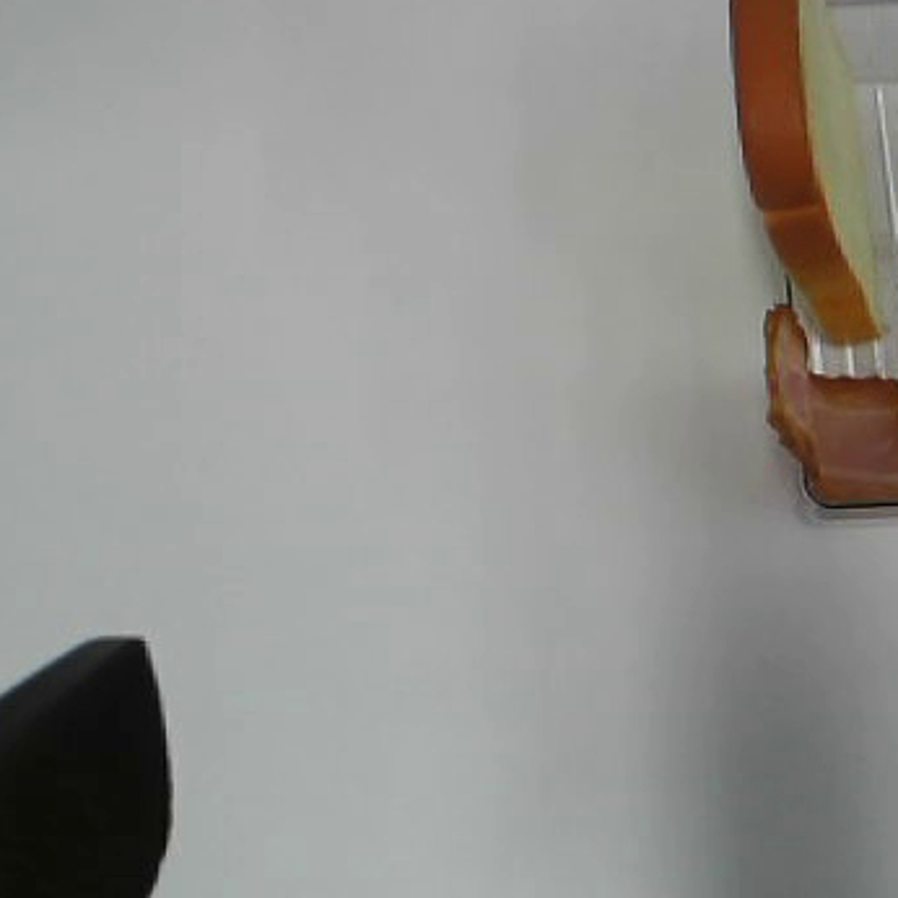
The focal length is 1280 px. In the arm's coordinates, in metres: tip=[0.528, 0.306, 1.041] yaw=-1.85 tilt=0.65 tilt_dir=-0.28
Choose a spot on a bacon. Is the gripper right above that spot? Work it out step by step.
Bacon: at (855, 434)
Going straight down, the gripper lands at: (603, 753)
Gap right in the image ≈ 0.084 m
Gap up in the image ≈ 0.106 m
Image right, in the arm's axes = (cos(yaw), sin(yaw)) = (cos(-1.85), sin(-1.85)) = (-0.276, -0.961)
Image up, in the arm's axes = (-sin(yaw), cos(yaw)) = (0.961, -0.276)
Move = gap right · image right + gap up · image up = 0.084 · (-0.276, -0.961) + 0.106 · (0.961, -0.276) = (0.079, -0.110) m
Goal = tip + move = (0.528, 0.306) + (0.079, -0.110) = (0.607, 0.196) m
Distance to move = √(0.079² + (-0.110)²) = 0.135 m
Lined up (within 0.02 m)? 0.135 ≥ 0.02, so no
